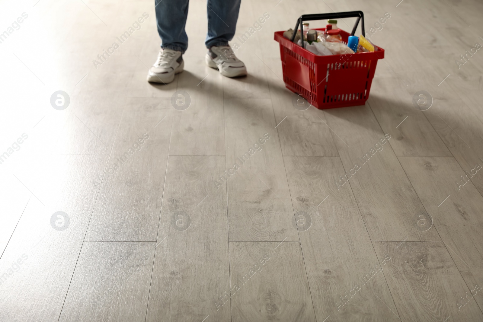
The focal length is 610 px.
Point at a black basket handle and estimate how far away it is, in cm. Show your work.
Pixel: (328, 17)
Opposite edges: (295, 25), (363, 17)
Size in the image = sqrt((363 - 295)^2 + (25 - 17)^2) = 68 px
Real size ≈ 25.0 cm
Depth = focal length * real size / size in the image = 610 * 25.0 / 68 = 224.3 cm
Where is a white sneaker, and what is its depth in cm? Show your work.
Pixel: (225, 61)
Opposite edges: (208, 50), (246, 74)
Size in the image = sqrt((246 - 208)^2 + (74 - 50)^2) = 45 px
Real size ≈ 18.8 cm
Depth = focal length * real size / size in the image = 610 * 18.8 / 45 = 254.8 cm
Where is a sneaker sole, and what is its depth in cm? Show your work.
Pixel: (223, 72)
Opposite edges: (205, 61), (246, 75)
Size in the image = sqrt((246 - 205)^2 + (75 - 61)^2) = 43 px
Real size ≈ 18.3 cm
Depth = focal length * real size / size in the image = 610 * 18.3 / 43 = 259.6 cm
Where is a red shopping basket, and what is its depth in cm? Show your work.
Pixel: (328, 69)
Opposite edges: (280, 53), (371, 82)
Size in the image = sqrt((371 - 280)^2 + (82 - 53)^2) = 96 px
Real size ≈ 35.7 cm
Depth = focal length * real size / size in the image = 610 * 35.7 / 96 = 226.8 cm
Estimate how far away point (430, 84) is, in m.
2.513
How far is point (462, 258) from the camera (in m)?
1.720
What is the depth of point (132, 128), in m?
2.192
